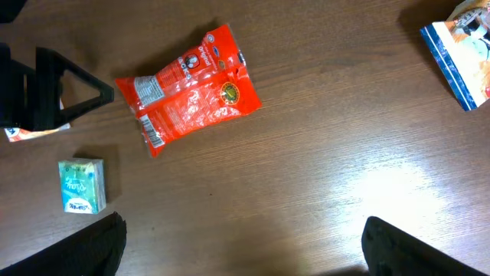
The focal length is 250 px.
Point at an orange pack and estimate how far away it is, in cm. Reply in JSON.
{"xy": [197, 94], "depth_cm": 30.7}
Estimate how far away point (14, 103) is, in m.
0.196
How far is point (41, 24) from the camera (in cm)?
33.3
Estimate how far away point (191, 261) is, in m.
0.384
